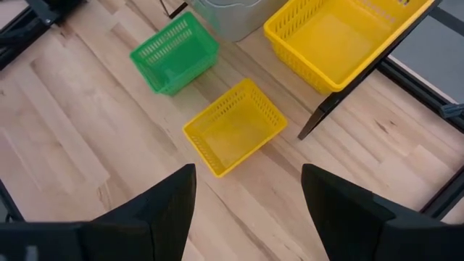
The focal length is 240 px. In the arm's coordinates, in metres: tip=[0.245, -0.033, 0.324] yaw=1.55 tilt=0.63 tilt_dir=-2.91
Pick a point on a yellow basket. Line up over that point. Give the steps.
Yellow basket: pixel (242, 120)
Going straight down, the gripper lands at: (267, 187)
Gap right in the picture ~ -0.045 m
Gap up in the picture ~ 0.128 m
Picture right, in the arm's axes = (cos(yaw), sin(yaw)) = (cos(1.55), sin(1.55)) = (0.021, 1.000)
Picture up, in the arm's axes = (-sin(yaw), cos(yaw)) = (-1.000, 0.021)
Move = gap right * picture right + gap up * picture up = -0.045 * (0.021, 1.000) + 0.128 * (-1.000, 0.021) = (-0.129, -0.042) m
New position = tip + move = (0.245, -0.033) + (-0.129, -0.042) = (0.116, -0.075) m
Length of the move = sqrt((-0.129)**2 + (-0.042)**2) = 0.136 m
Already lined up (within 0.02 m)? 0.136 >= 0.02, so no
